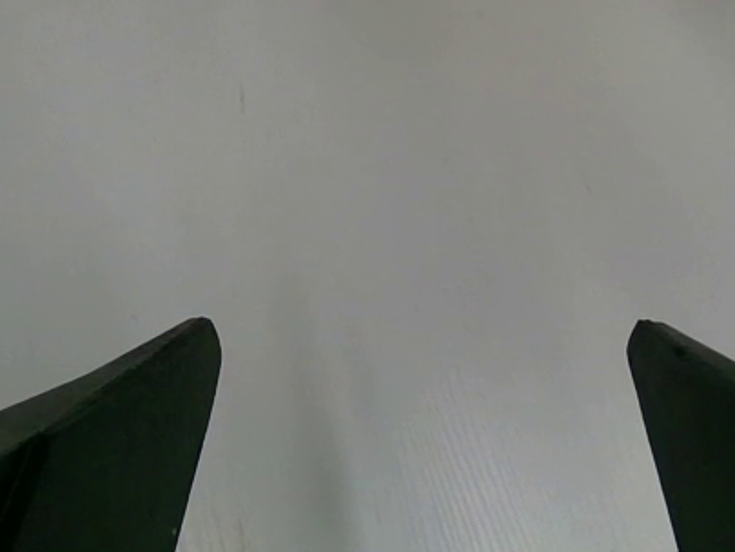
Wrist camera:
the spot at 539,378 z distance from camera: 15.5 inches
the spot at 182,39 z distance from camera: 17.3 inches
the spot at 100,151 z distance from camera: 16.3 inches
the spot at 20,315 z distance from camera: 15.2 inches
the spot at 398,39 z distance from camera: 17.7 inches
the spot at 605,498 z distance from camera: 14.8 inches
